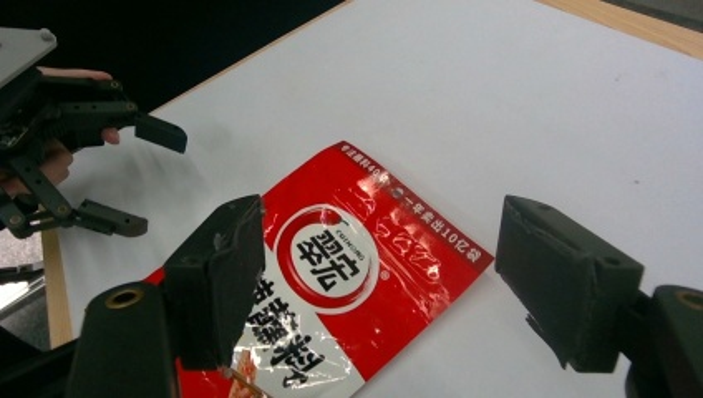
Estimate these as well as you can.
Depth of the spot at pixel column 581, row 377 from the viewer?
I'd estimate 18.5 cm.
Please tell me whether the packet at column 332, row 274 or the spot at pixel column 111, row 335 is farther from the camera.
That would be the packet at column 332, row 274.
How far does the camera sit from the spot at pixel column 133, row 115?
27.0 cm.
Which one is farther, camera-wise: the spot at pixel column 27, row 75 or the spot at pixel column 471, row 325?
Probably the spot at pixel column 27, row 75.
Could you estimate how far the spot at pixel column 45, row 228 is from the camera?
That's 22.2 cm.
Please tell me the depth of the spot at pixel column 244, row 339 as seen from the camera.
The camera is 21.7 cm from the spot at pixel column 244, row 339.
